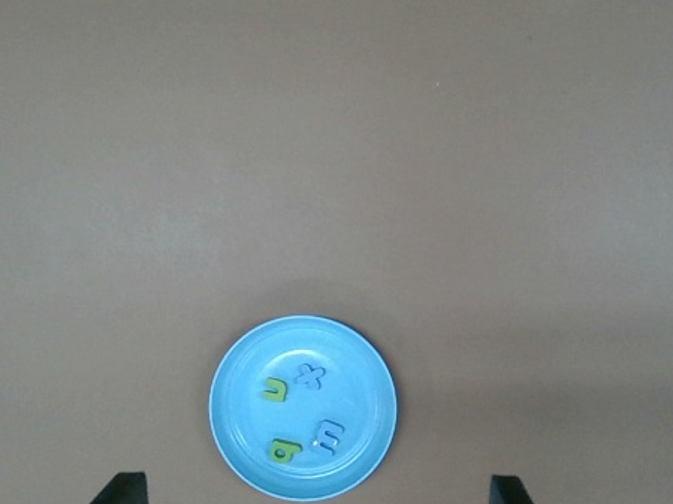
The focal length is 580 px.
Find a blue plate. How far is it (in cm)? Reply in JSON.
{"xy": [301, 391], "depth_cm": 63.3}
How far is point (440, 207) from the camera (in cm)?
63.0
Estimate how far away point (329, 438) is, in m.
0.634
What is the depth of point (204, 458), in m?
0.642
